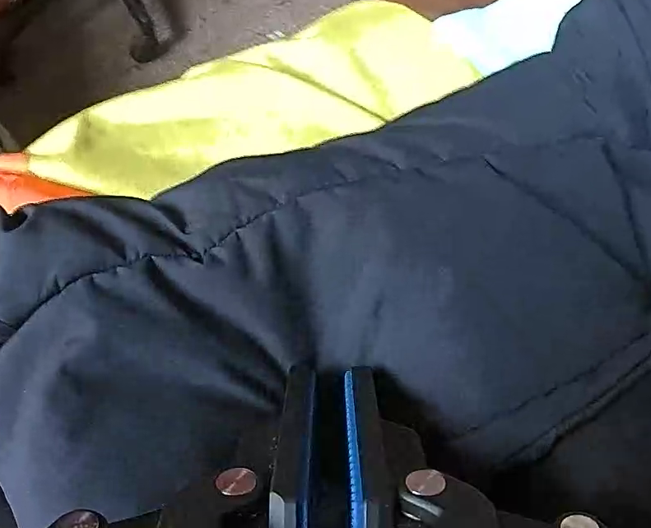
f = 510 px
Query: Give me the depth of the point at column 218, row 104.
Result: Around 0.185 m
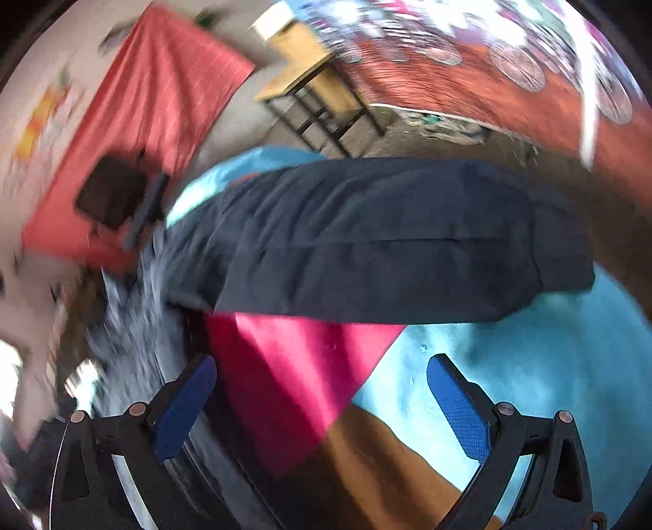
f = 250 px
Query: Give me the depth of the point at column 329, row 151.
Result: Around 1.053 m
